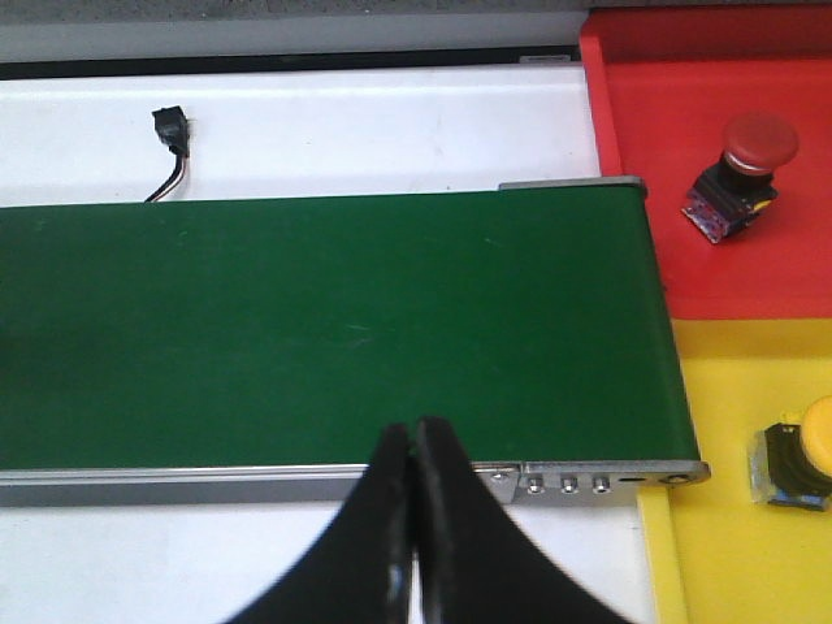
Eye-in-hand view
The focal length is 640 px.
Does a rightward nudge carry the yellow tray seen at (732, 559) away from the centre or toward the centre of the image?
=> away from the centre
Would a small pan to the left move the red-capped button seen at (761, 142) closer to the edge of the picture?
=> yes
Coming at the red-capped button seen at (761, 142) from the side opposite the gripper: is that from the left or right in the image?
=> right
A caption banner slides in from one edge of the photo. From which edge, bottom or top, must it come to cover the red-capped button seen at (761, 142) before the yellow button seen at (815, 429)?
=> top
